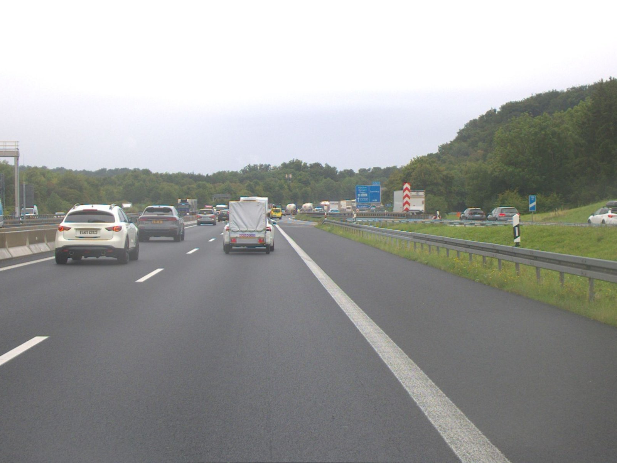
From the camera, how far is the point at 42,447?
8380 millimetres

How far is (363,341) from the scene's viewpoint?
1523 cm

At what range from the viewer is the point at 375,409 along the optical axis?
10.1 meters

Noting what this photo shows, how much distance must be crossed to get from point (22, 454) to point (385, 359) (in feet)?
19.2

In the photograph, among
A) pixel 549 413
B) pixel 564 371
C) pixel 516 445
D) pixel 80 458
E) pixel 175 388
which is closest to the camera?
pixel 80 458

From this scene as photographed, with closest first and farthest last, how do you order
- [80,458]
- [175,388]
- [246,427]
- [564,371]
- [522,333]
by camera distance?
[80,458], [246,427], [175,388], [564,371], [522,333]

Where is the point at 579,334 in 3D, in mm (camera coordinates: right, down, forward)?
(3340, 1259, 16389)

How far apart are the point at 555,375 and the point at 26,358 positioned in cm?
525

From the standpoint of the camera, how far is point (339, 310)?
19.7 metres

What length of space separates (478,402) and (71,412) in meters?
3.24

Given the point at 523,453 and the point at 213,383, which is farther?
the point at 213,383

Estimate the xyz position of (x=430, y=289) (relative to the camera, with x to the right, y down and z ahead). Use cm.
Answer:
(230, 109, 2499)

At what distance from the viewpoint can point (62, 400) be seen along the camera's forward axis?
10.4m

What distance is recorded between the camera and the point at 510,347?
1460cm

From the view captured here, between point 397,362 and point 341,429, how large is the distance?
401 cm

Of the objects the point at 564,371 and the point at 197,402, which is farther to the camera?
the point at 564,371

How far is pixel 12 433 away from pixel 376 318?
32.1 feet

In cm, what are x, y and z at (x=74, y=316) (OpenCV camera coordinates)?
(-326, 118, 1835)

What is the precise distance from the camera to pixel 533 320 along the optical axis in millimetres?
18530

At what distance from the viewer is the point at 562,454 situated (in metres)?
8.33

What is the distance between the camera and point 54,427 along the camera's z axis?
9.27 m

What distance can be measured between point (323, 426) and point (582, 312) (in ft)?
36.8

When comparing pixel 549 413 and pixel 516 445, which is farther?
pixel 549 413
